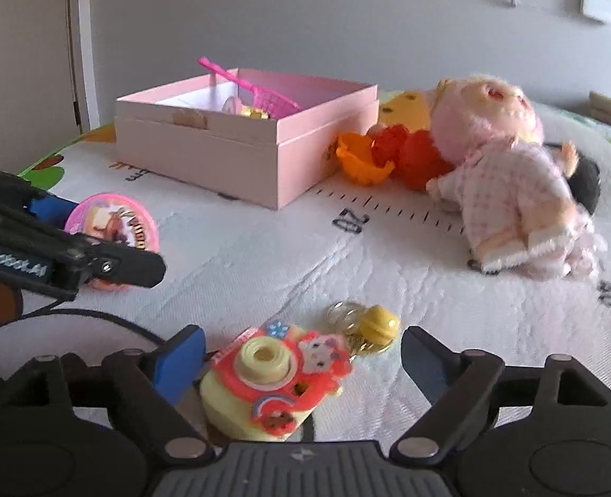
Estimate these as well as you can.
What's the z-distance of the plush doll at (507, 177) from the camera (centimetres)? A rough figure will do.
22 cm
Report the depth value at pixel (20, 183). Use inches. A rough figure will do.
7 in
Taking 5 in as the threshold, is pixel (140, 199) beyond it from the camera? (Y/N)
Y
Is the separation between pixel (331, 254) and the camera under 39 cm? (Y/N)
Y
